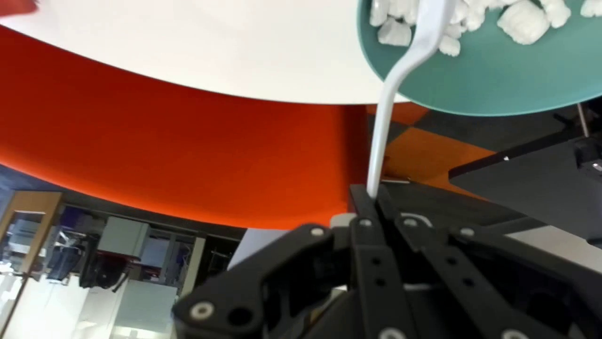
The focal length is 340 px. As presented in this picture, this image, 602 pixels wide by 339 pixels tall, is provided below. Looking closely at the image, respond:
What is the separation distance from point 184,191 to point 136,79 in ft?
0.844

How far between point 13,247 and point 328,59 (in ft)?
13.848

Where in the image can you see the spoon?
(388, 94)

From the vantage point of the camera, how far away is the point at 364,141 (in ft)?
2.457

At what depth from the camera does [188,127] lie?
2.410ft

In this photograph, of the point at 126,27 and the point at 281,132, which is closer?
the point at 126,27

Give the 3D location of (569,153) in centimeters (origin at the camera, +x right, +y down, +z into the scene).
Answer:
(31.5, -2.0, 40.9)

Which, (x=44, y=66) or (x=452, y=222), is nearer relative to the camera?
(x=44, y=66)

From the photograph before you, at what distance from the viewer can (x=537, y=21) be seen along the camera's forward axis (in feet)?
0.704

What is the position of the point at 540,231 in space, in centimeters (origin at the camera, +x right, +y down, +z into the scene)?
(171.6, 44.4, 250.7)

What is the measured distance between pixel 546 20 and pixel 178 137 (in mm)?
668

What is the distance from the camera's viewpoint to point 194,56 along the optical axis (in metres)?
0.326

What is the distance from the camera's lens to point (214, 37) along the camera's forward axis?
0.984ft

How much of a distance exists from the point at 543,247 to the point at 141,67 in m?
2.886

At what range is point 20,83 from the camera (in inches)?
24.88

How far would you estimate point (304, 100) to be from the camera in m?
0.370

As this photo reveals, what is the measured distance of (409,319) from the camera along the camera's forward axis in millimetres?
74
